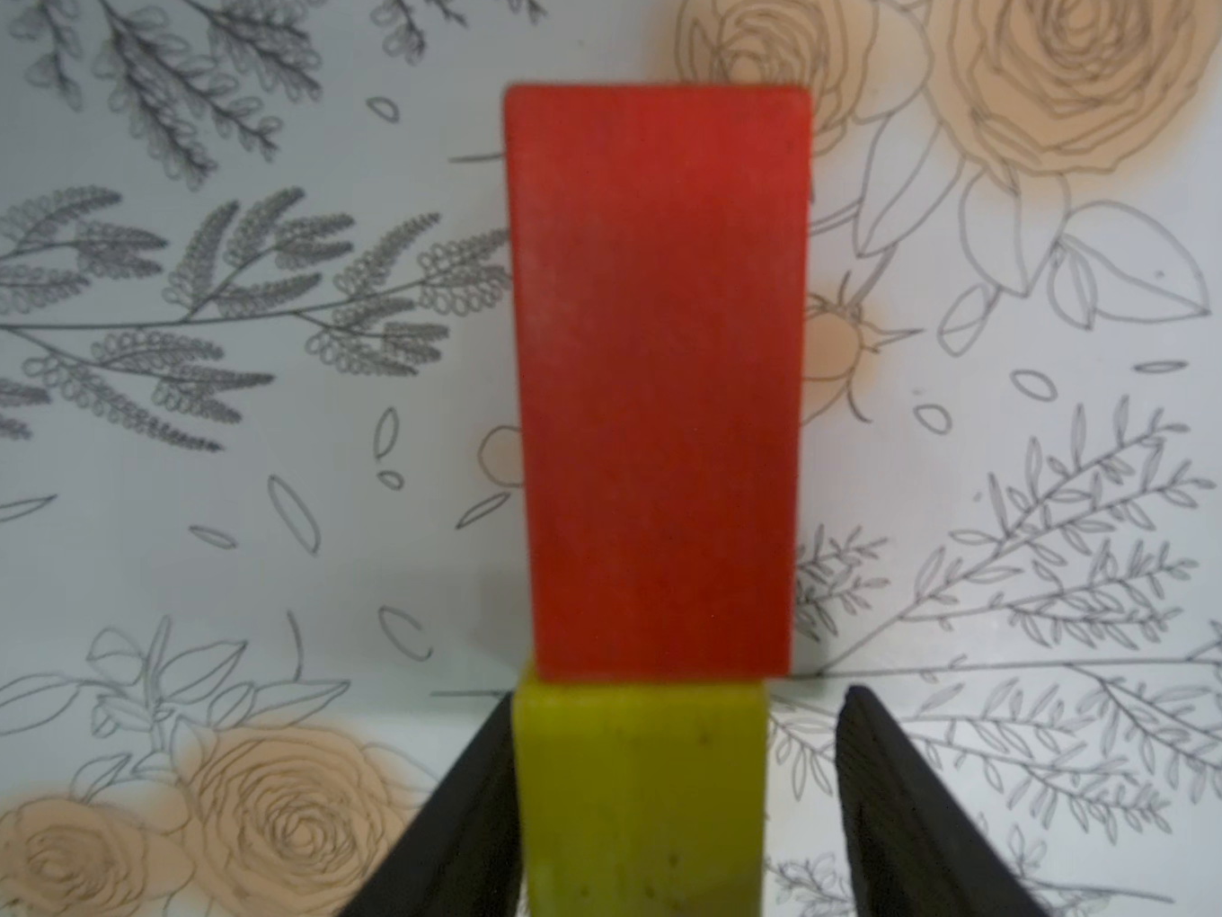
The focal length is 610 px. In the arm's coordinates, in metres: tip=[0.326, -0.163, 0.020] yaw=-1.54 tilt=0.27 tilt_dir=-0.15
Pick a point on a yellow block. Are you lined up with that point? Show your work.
Yellow block: at (640, 802)
Spot straight below the gripper: (678, 716)
Gap right in the image ≈ -0.006 m
Gap up in the image ≈ 0.007 m (as if seen from straight overhead; perspective puts the point's pixel below the landing spot)
Image right, in the arm's axes = (cos(yaw), sin(yaw)) = (cos(-1.54), sin(-1.54)) = (0.031, -1.000)
Image up, in the arm's axes = (-sin(yaw), cos(yaw)) = (1.000, 0.031)
Move = gap right · image right + gap up · image up = -0.006 · (0.031, -1.000) + 0.007 · (1.000, 0.031) = (0.007, 0.006) m
Goal = tip + move = (0.326, -0.163) + (0.007, 0.006) = (0.333, -0.157) m
Distance to move = √(0.007² + 0.006²) = 0.009 m
Lined up (within 0.02 m)? 0.009 < 0.02, so yes
